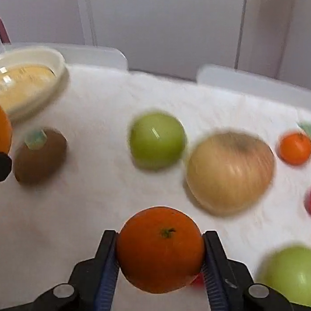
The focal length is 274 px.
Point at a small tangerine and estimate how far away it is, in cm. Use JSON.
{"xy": [160, 247], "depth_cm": 9.8}
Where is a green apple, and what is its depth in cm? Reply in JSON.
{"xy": [156, 139], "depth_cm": 23.0}
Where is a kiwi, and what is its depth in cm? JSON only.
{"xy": [40, 155], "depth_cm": 23.5}
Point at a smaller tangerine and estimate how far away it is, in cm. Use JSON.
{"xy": [296, 147], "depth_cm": 24.8}
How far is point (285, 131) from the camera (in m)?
0.296
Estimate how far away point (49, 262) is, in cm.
19.9
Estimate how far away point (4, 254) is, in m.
0.201
